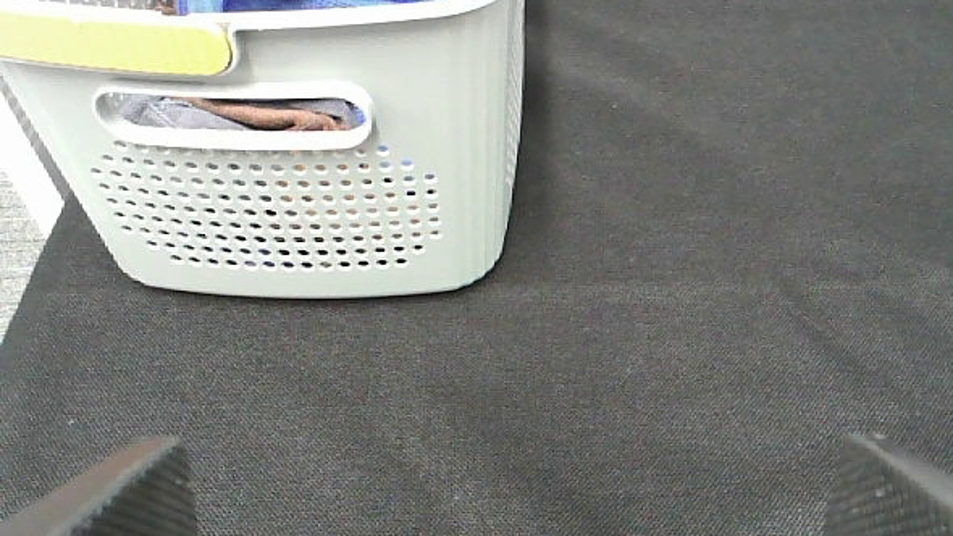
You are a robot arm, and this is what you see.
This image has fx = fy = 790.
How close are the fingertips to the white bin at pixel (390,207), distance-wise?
Distance is 29.7 centimeters.

